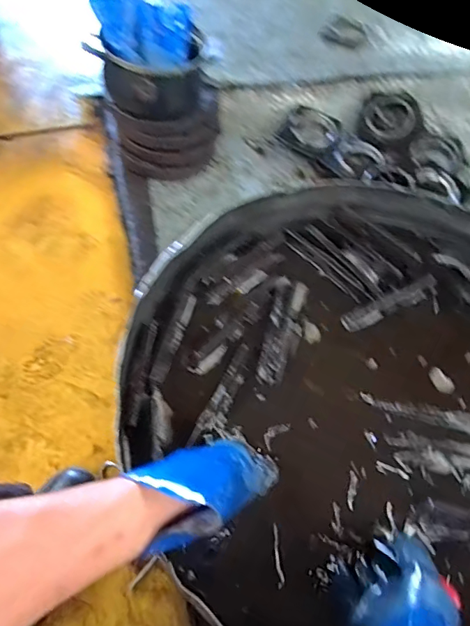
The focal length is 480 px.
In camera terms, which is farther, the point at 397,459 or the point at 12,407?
the point at 12,407

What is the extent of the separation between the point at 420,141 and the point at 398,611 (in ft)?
3.740

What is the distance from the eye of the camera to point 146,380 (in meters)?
0.540

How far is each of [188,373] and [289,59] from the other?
1238 mm

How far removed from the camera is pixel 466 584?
476mm

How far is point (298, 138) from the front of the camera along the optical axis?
1.255 m

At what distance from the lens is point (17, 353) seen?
0.970 m

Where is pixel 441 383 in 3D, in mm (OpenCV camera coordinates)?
(249, 85, 577)

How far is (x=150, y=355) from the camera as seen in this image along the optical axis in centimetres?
55.9

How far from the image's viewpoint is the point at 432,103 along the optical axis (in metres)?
1.374

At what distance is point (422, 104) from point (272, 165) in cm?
50.1

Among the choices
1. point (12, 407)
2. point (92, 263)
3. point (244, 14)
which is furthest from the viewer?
point (244, 14)

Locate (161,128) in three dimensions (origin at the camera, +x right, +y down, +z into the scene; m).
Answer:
(-0.163, -0.409, 1.065)

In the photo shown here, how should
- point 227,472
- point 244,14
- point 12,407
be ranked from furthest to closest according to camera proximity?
point 244,14 > point 12,407 > point 227,472

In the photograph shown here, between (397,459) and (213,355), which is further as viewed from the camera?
(213,355)

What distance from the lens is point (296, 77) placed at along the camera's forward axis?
1.419m

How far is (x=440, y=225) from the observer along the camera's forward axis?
0.667m

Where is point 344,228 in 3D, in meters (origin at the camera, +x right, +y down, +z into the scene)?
(0.159, -0.123, 0.698)

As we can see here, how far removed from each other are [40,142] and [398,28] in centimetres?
121.0

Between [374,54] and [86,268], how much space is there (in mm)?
1143

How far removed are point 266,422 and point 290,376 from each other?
66 millimetres

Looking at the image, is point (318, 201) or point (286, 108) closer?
point (318, 201)

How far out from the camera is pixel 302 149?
4.100 feet
